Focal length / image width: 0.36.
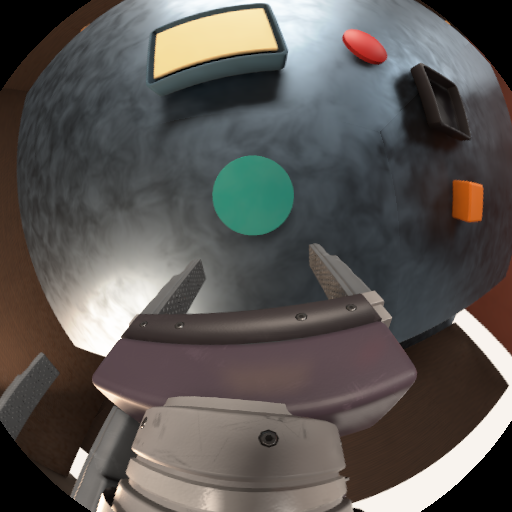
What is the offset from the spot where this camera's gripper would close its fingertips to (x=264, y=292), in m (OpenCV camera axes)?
(0.013, 0.047, 0.082)

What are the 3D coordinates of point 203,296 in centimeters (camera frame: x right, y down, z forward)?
(-8.2, 6.3, 27.4)

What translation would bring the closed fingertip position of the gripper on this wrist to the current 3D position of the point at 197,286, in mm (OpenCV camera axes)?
(-55, 22, -19)

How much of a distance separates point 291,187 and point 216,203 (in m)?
0.094

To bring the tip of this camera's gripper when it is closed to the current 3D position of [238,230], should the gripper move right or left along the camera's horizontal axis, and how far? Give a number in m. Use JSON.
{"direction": "left", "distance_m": 0.021}

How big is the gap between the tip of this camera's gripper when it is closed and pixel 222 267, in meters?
0.084

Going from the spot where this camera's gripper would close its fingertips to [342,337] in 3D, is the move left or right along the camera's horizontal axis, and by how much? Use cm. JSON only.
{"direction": "right", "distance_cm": 2.9}

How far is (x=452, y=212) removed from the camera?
0.657 feet

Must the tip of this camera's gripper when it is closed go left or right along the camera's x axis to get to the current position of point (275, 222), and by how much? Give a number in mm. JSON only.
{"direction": "right", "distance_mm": 25}

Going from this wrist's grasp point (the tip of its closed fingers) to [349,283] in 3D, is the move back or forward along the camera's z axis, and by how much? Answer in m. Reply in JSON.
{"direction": "back", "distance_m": 0.088}

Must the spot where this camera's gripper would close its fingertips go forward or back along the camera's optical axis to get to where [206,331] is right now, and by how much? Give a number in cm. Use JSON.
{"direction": "back", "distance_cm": 12.1}

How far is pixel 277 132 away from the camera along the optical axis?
18.9 cm

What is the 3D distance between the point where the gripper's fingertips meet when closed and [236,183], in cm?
10.0

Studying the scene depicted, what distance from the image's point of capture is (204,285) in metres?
0.266

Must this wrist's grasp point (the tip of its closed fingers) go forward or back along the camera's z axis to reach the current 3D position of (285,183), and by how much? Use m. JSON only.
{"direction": "forward", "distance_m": 0.021}

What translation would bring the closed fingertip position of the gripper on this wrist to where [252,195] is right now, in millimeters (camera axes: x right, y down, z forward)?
(-3, -80, 28)

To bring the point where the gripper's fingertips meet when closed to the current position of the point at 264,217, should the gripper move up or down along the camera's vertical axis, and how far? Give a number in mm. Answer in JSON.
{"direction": "up", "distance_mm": 54}

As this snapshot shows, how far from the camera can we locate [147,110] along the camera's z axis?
6.79 inches

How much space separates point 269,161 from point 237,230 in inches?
3.73

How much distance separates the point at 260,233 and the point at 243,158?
0.096 meters
